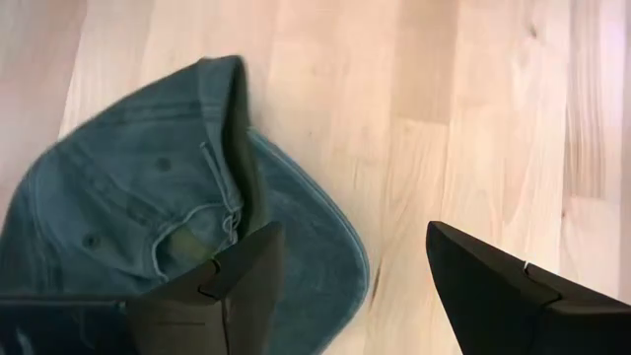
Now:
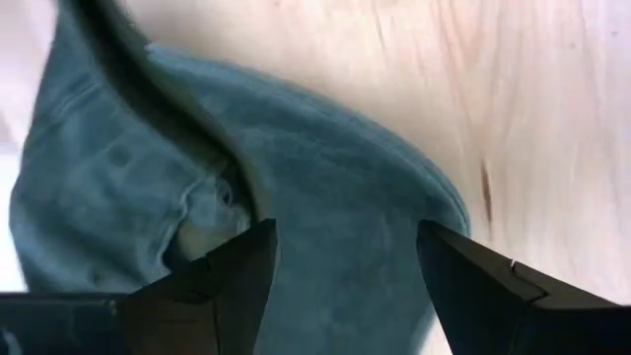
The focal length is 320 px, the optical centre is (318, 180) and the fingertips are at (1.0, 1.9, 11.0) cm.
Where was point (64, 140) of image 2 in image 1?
[126, 132]
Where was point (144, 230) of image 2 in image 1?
[145, 221]
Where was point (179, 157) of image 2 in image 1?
[206, 183]
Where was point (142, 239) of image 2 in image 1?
[142, 227]
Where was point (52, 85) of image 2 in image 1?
[144, 97]
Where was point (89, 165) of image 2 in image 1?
[132, 159]
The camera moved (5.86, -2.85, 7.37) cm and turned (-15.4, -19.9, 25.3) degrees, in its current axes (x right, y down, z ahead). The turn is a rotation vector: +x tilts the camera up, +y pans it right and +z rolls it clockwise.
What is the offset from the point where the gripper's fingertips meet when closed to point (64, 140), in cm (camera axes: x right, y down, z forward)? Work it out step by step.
In image 1: (126, 132)
Lens distortion: small
With the camera's turn undone = (126, 132) rotated by (15.4, 19.9, -25.3) degrees = (229, 112)
Parallax in x = 229 - 64 = 165 px
Pixels from centre = 229 - 318 = -89 px
Depth = (focal length · move right - pixels from centre · move ahead) / parallax = (320 · 5.86 - (-89) · 7.37) / 165 = (1875.2 - (-655.93)) / 165 = 2531.13 / 165 = 15.3 cm
Right of the camera ≈ -12.3 cm
Down from the camera ≈ -2.0 cm
Offset = (right, down, depth) - fingertips = (-12.3, -2.0, 15.3) - (1.0, 1.9, 11.0) = (-13.3, -3.9, 4.3) cm
Between the fingers? no
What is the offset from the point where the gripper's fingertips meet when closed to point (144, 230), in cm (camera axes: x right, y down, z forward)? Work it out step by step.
In image 1: (145, 221)
Lens distortion: small
With the camera's turn undone = (145, 221) rotated by (15.4, 19.9, -25.3) degrees = (281, 176)
Parallax in x = 281 - 144 = 137 px
Pixels from centre = 281 - 318 = -37 px
Depth = (focal length · move right - pixels from centre · move ahead) / parallax = (320 · 5.86 - (-37) · 7.37) / 137 = (1875.2 - (-272.69)) / 137 = 2147.89 / 137 = 15.7 cm
Right of the camera = (x - centre x) · depth / focal length = (144 - 318) · 15.7 / 320 = -8.5 cm
Down from the camera = (y - centre y) · depth / focal length = (230 - 180) · 15.7 / 320 = 2.5 cm
Offset = (right, down, depth) - fingertips = (-8.5, 2.5, 15.7) - (1.0, 1.9, 11.0) = (-9.5, 0.6, 4.7) cm
Between the fingers? no
